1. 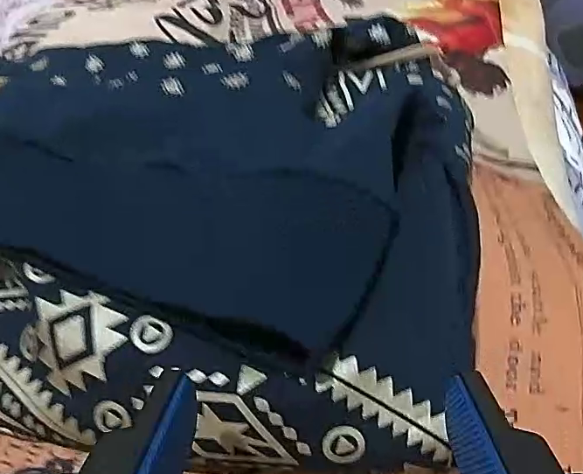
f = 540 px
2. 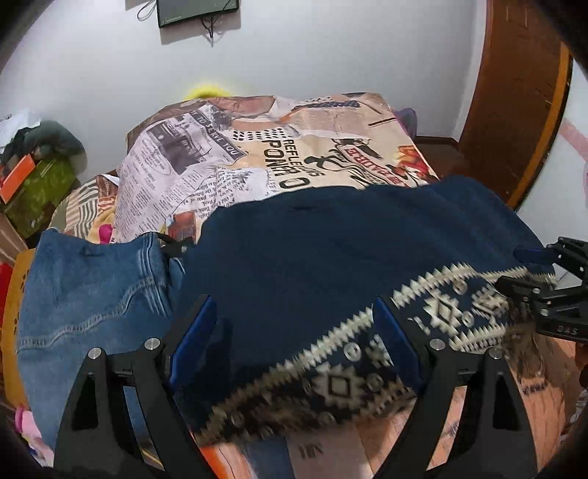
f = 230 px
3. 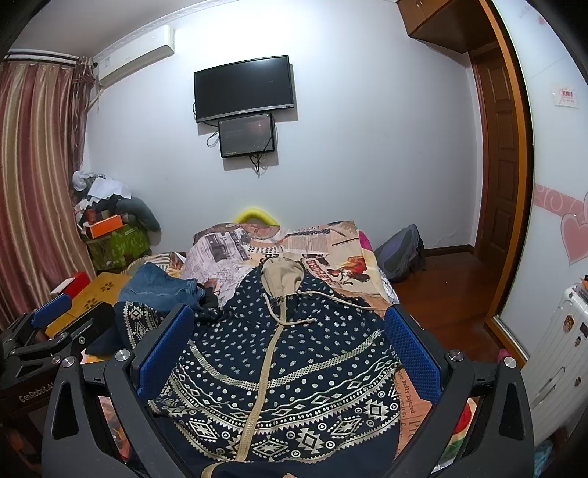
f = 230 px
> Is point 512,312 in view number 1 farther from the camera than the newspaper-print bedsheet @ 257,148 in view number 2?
no
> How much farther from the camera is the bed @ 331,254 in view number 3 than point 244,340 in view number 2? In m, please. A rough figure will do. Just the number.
0.78
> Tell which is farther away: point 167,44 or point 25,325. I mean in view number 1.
point 167,44
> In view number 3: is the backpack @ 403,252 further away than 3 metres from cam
no
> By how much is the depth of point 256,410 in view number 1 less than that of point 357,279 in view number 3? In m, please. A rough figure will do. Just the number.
0.58
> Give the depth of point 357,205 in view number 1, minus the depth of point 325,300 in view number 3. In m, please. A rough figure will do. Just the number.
-0.33
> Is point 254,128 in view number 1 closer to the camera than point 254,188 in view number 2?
yes
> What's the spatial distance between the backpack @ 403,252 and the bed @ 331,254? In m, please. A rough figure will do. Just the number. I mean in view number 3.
0.88
